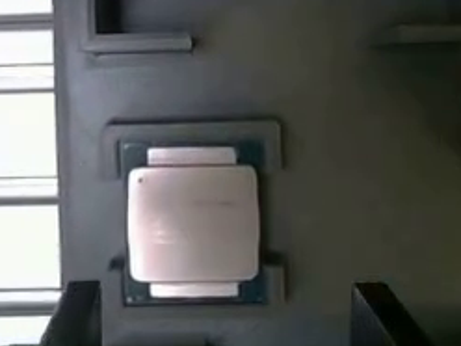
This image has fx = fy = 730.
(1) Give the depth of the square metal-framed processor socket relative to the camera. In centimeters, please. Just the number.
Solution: 23.3
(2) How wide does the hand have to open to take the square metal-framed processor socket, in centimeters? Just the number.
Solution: 4.2
